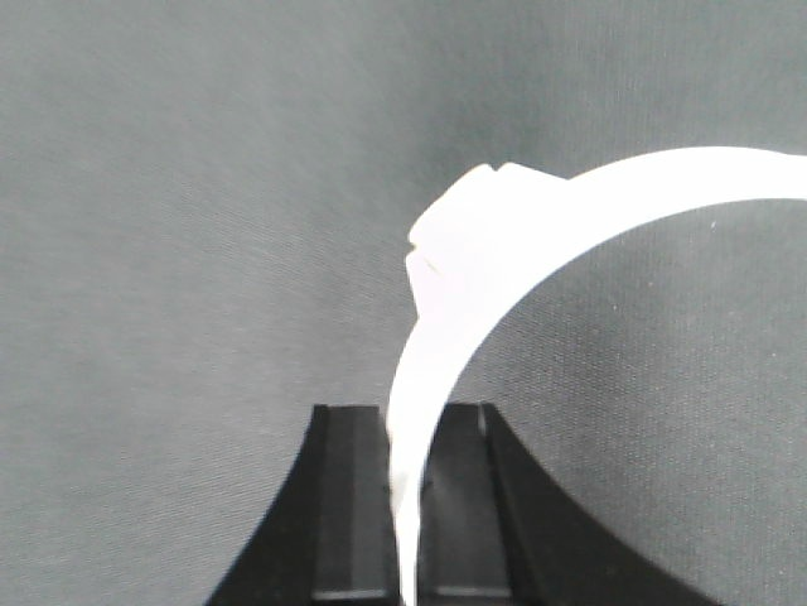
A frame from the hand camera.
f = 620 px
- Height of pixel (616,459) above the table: 0 millimeters
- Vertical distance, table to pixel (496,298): 188 millimeters
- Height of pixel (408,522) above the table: 191 millimeters
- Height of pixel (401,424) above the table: 184 millimeters
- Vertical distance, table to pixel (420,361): 182 millimeters
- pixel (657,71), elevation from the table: 0 millimeters
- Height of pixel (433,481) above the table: 192 millimeters
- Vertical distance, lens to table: 289 millimeters
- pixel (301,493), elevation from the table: 199 millimeters
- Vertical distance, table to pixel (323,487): 197 millimeters
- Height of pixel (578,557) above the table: 213 millimeters
